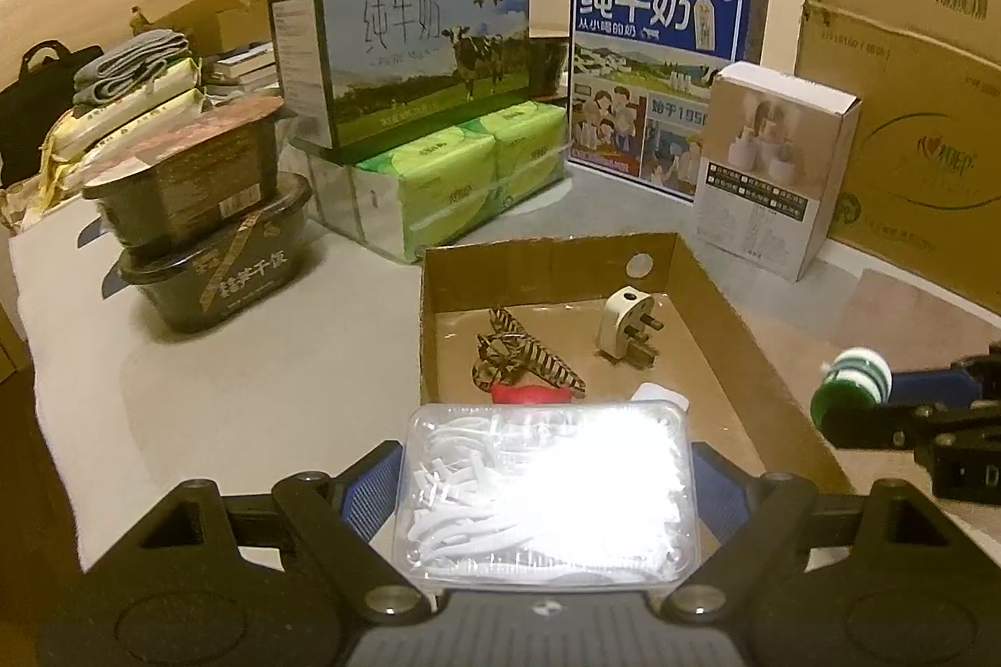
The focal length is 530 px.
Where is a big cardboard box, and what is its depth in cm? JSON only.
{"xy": [896, 38], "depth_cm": 39.6}
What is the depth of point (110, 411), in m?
0.33
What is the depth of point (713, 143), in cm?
47.6
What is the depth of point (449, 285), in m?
0.41
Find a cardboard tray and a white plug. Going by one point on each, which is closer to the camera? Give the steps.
Cardboard tray: at (554, 285), depth ≈ 43.5 cm
White plug: at (624, 319), depth ≈ 36.4 cm
Compare the depths: 36.4 < 43.5
Closer to the camera: white plug
